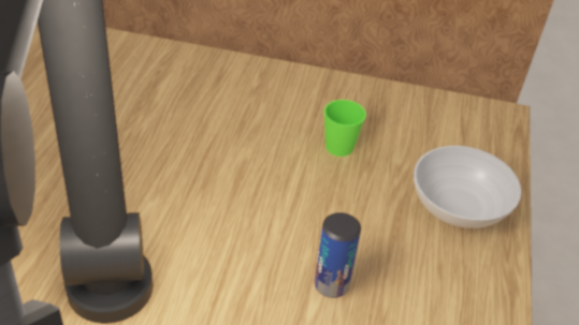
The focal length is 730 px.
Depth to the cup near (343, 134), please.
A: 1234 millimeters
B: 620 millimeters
A: 1234 millimeters

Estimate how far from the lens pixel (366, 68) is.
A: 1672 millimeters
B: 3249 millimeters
A: 1672 millimeters

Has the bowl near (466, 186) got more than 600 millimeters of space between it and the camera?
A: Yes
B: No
A: Yes

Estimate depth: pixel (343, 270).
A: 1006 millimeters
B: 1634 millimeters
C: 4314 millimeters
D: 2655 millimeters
A: 1006 millimeters

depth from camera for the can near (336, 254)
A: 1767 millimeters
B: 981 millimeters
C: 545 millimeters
B: 981 millimeters

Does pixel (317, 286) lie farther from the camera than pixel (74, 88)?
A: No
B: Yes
B: Yes

